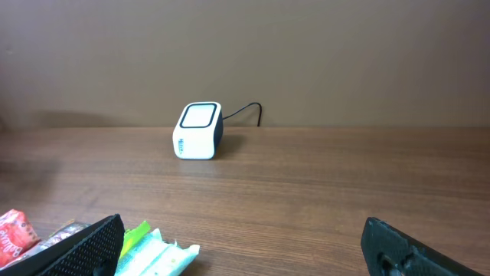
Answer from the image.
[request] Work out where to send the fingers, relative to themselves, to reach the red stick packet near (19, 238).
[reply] Shift 29.6 cm to the left, 18.5 cm down and 16.7 cm forward.
